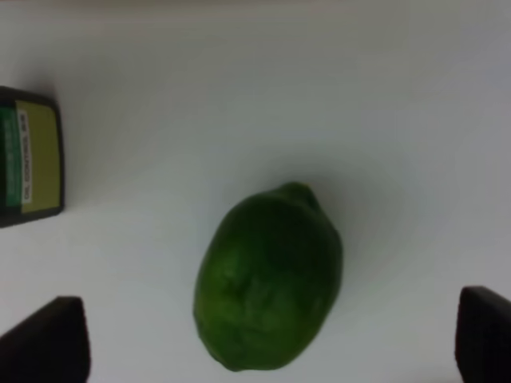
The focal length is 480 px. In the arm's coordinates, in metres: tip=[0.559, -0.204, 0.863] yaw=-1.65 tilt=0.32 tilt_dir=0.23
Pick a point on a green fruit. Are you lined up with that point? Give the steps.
Green fruit: at (268, 277)
Spot straight below the gripper: (284, 249)
Gap right in the image ≈ -0.006 m
Gap up in the image ≈ -0.011 m
Image right, in the arm's axes = (cos(yaw), sin(yaw)) = (cos(-1.65), sin(-1.65)) = (-0.079, -0.997)
Image up, in the arm's axes = (-sin(yaw), cos(yaw)) = (0.997, -0.079)
Move = gap right × image right + gap up × image up = -0.006 × (-0.079, -0.997) + (-0.011) × (0.997, -0.079) = (-0.010, 0.007) m
Target = tip + move = (0.559, -0.204) + (-0.010, 0.007) = (0.549, -0.197) m
Distance to move = √((-0.010)² + 0.007²) = 0.012 m
Lined up (within 0.02 m)? 0.012 < 0.02, so yes
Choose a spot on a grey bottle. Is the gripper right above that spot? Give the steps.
Grey bottle: at (27, 157)
Spot straight below the gripper: (284, 249)
Gap right in the image ≈ -0.123 m
Gap up in the image ≈ 0.039 m
Image right, in the arm's axes = (cos(yaw), sin(yaw)) = (cos(-1.65), sin(-1.65)) = (-0.079, -0.997)
Image up, in the arm's axes = (-sin(yaw), cos(yaw)) = (0.997, -0.079)
Move = gap right × image right + gap up × image up = -0.123 × (-0.079, -0.997) + 0.039 × (0.997, -0.079) = (0.049, 0.120) m
Target = tip + move = (0.559, -0.204) + (0.049, 0.120) = (0.608, -0.084) m
Distance to move = √(0.049² + 0.120²) = 0.130 m
Lined up (within 0.02 m)? 0.130 ≥ 0.02, so no
